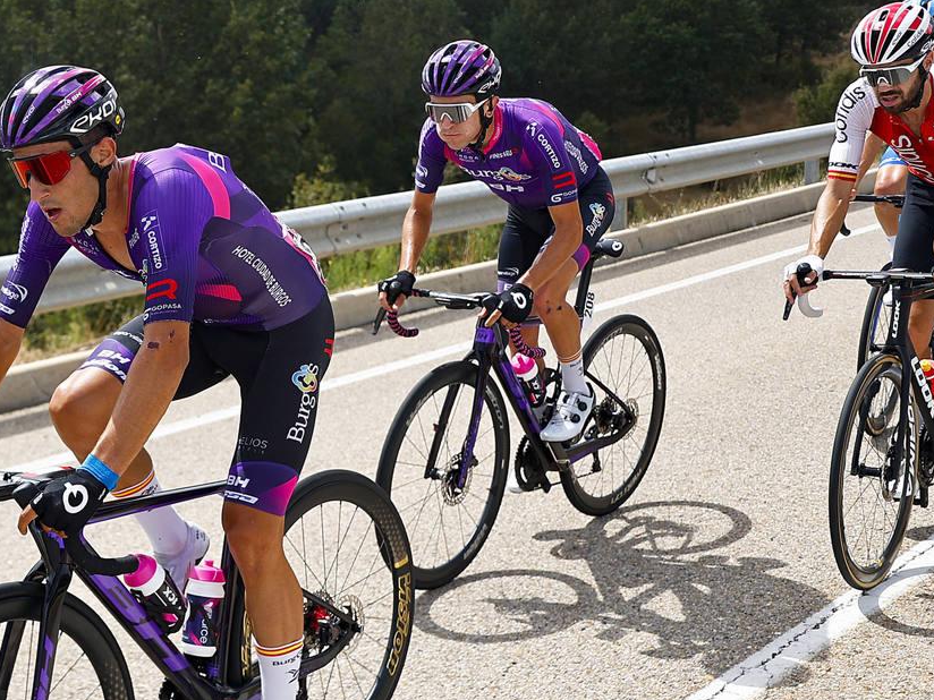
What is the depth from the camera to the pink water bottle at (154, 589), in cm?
421.1
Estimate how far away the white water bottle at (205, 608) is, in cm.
432.0
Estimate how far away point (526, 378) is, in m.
6.602
